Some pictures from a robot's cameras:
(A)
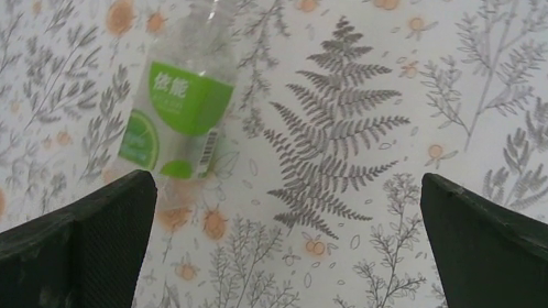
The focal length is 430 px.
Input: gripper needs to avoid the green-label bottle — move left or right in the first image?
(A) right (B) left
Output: (A)
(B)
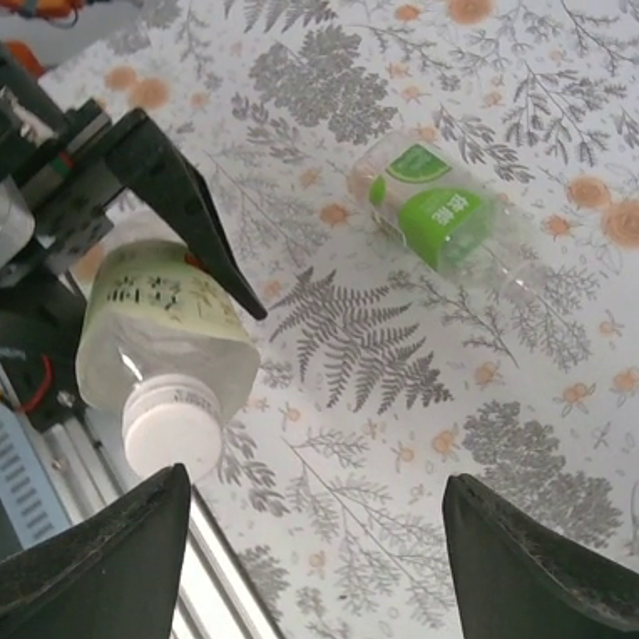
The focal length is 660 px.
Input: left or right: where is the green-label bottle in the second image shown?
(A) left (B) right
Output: (B)
